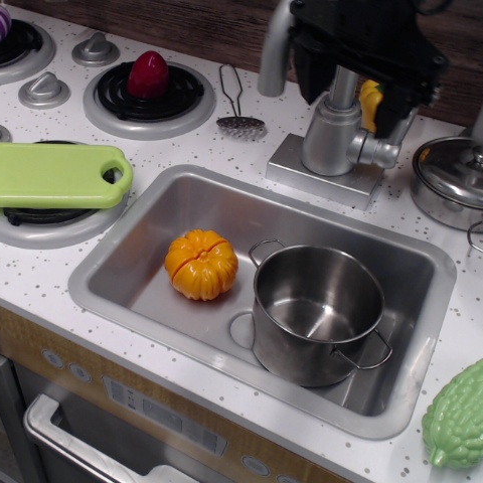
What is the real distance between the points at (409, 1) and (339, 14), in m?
0.039
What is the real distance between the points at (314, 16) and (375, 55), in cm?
4.6
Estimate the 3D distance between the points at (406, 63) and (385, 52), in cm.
1.3
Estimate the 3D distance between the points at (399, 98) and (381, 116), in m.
0.024
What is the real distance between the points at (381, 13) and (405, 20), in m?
0.037
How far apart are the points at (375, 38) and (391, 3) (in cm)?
1.9
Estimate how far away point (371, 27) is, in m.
0.325
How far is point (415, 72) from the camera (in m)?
0.341
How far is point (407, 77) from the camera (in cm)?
34.3
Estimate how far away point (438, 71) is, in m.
0.325
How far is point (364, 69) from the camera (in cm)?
36.3
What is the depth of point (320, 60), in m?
0.387
